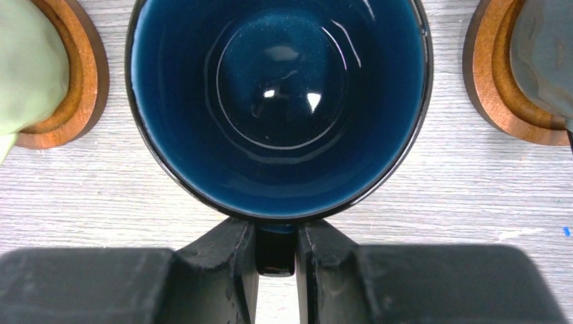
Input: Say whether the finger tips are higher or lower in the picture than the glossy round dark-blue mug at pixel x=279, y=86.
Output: lower
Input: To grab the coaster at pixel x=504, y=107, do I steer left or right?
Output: right
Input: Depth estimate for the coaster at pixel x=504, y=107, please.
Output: roughly 16.0cm
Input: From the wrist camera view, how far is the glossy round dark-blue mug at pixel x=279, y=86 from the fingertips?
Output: roughly 5.8cm
